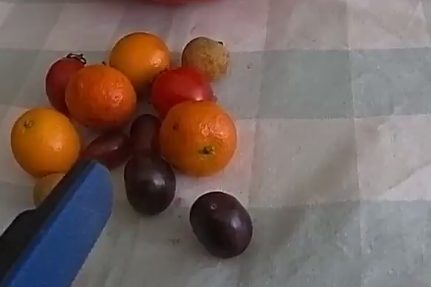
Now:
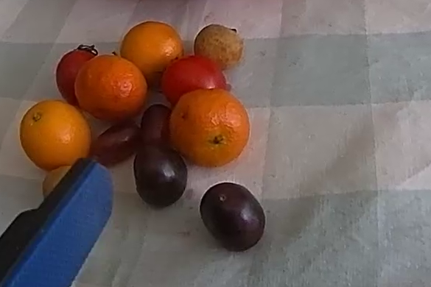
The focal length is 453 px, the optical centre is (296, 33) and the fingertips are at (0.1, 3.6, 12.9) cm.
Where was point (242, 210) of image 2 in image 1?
[232, 219]
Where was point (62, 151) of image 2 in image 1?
[53, 159]
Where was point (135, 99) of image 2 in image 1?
[126, 109]
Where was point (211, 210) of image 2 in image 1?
[202, 218]
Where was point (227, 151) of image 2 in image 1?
[215, 162]
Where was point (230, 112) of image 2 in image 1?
[220, 124]
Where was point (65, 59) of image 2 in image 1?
[54, 67]
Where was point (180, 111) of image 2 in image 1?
[171, 122]
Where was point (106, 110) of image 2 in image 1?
[96, 119]
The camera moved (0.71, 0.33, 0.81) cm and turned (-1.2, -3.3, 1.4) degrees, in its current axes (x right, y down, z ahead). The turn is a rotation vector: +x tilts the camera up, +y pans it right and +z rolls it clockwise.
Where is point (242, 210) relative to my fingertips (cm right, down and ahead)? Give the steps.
In image 1: (232, 219)
Lens distortion: large, but it has little effect on this depth
Without the rotation = (232, 219) rotated by (1.2, 3.3, -1.4) degrees = (263, 208)
Parallax in x = 263 − 242 = 21 px
Pixels from centre = 263 − 296 = -33 px
Depth = (focal length × move right − pixels from centre × move ahead) / parallax = (453 × 0.71 − (-33) × 0.81) / 21 = (321.63 − (-26.73)) / 21 = 348.36 / 21 = 16.6 cm
Right of the camera ≈ -2.1 cm
Down from the camera ≈ 6.9 cm
Offset = (right, down, depth) − fingertips = (-2.1, 6.9, 16.6) − (0.1, 3.6, 12.9) = (-2.2, 3.3, 3.7) cm
Between the fingers? no
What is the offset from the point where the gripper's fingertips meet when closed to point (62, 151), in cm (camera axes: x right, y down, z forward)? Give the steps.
In image 1: (53, 159)
Lens distortion: too large to triangulate
Depth by eye ≈ 19.7 cm
Right of the camera ≈ -11.6 cm
Down from the camera ≈ 5.9 cm
Offset = (right, down, depth) − fingertips = (-11.6, 5.9, 19.7) − (0.1, 3.6, 12.9) = (-11.7, 2.3, 6.8) cm
Between the fingers? no
